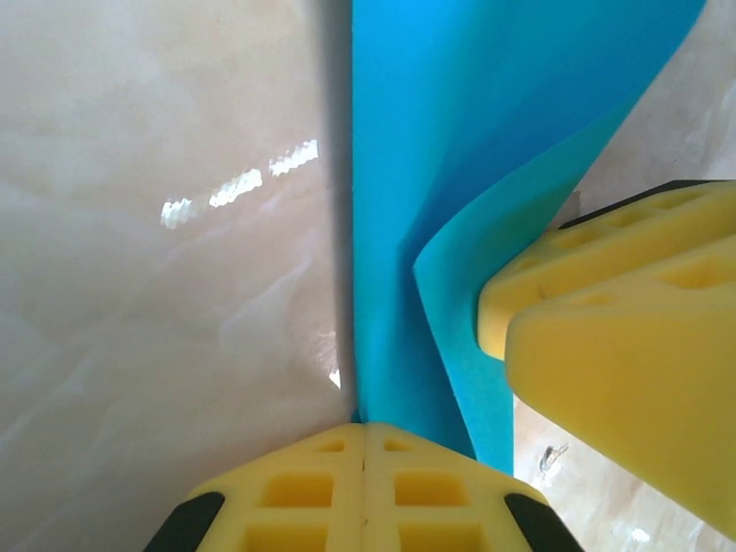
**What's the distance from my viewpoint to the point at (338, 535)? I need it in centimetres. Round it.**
5 cm.

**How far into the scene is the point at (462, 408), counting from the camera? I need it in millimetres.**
99 mm.

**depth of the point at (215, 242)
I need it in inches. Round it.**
3 in.

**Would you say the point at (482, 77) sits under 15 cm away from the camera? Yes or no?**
Yes.

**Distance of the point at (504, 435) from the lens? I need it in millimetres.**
112 mm.

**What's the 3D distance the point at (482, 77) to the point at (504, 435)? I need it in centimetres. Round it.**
8 cm.

